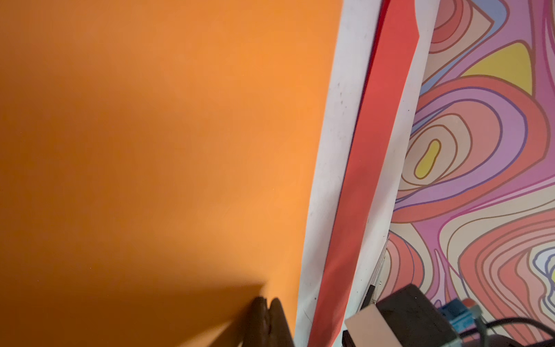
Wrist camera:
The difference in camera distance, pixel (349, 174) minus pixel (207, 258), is 10.2 cm.
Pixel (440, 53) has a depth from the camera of 53.5 cm.
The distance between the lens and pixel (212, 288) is 6.9 cm.
